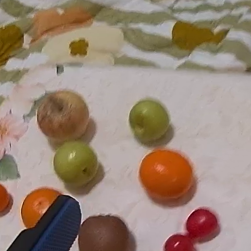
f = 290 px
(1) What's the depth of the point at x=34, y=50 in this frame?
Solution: 95.4 centimetres
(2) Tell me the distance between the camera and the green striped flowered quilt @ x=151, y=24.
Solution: 89.8 centimetres
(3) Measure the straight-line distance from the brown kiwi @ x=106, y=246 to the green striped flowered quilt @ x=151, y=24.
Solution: 79.0 centimetres
